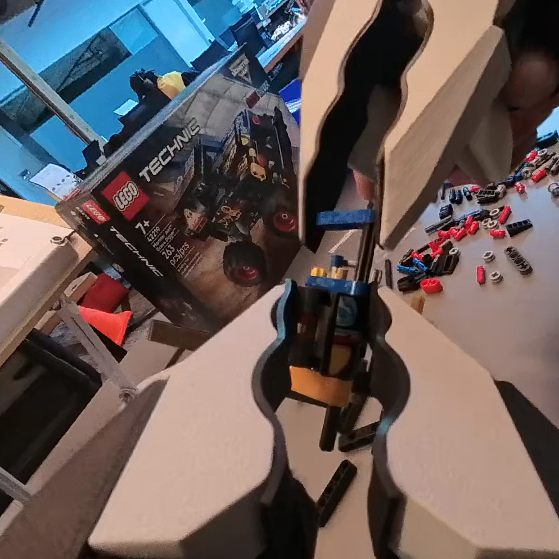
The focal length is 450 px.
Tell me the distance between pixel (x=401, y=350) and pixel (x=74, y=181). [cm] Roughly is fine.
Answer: 498 centimetres.
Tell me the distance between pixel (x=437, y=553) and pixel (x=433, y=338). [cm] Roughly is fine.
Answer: 5 centimetres.
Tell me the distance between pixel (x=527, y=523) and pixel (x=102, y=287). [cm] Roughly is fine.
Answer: 440 centimetres.
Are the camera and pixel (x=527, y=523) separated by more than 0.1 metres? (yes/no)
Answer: No.
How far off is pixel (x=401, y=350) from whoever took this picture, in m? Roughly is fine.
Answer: 0.10 metres.
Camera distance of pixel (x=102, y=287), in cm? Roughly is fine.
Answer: 418 centimetres.
